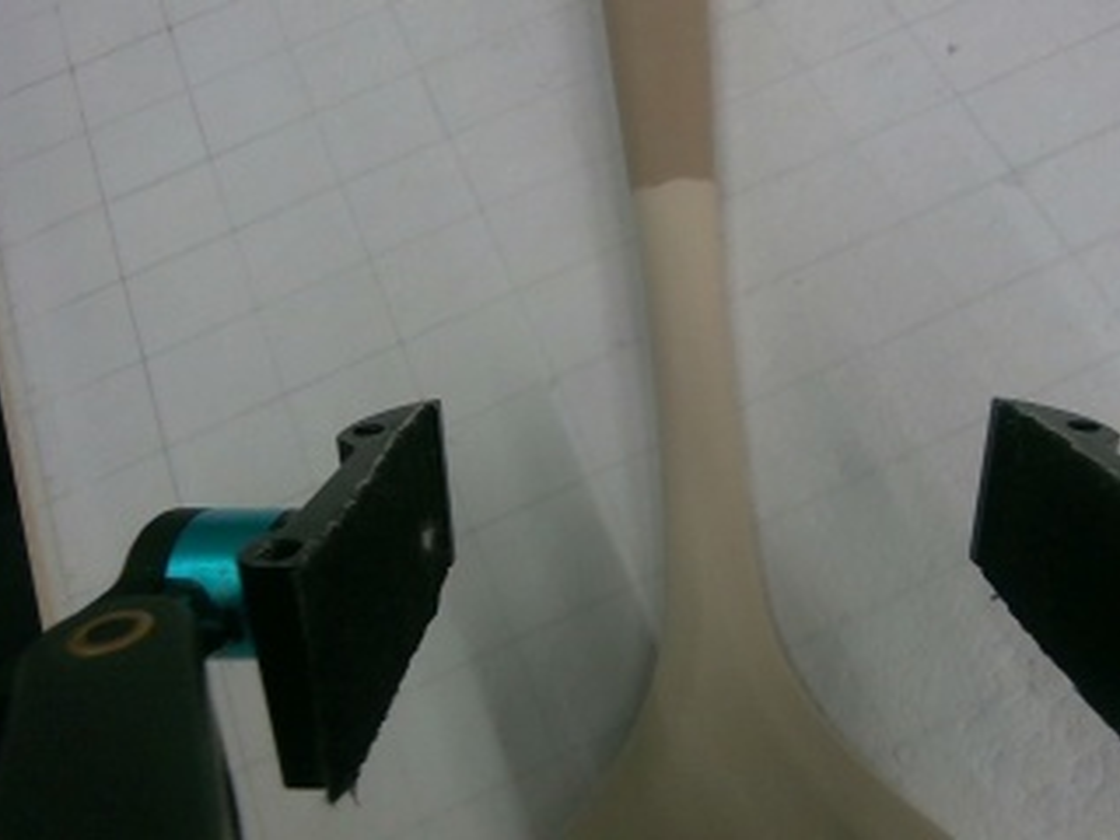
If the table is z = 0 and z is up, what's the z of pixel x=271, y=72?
It's 0 in up.

